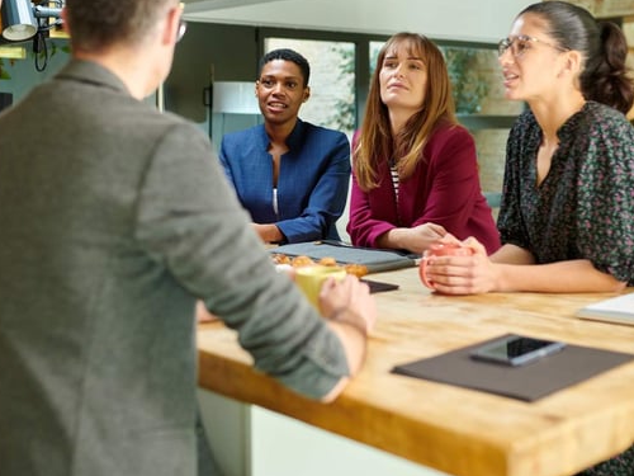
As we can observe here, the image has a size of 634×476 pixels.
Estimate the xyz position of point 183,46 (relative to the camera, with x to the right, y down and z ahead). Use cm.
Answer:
(-93, -134, 694)

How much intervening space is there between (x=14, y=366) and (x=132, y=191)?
0.27m

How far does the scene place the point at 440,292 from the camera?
2145mm

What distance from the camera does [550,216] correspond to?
2350 millimetres

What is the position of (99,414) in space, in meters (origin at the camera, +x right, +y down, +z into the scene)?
(-0.27, 0.22, 1.24)

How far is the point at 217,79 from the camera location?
7.11m

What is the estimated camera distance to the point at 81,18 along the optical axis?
4.23 ft

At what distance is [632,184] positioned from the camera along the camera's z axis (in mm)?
2177

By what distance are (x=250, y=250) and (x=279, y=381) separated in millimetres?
210

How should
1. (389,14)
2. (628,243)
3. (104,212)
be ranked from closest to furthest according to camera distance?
(104,212), (628,243), (389,14)

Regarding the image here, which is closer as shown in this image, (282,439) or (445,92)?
(282,439)

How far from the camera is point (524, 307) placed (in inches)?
79.1

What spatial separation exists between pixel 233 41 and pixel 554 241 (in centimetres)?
529

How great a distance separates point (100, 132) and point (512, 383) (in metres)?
0.67

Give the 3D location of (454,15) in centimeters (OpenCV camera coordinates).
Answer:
(124, -200, 902)

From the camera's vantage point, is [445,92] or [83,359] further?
[445,92]

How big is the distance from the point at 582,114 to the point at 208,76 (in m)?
5.05

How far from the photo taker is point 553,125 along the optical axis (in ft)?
7.76

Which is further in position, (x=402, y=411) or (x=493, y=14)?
(x=493, y=14)

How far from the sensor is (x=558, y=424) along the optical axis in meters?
1.26

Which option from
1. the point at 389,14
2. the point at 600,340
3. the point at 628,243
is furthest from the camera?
the point at 389,14

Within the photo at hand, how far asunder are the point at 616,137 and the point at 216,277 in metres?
1.28

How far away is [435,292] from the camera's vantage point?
216 cm
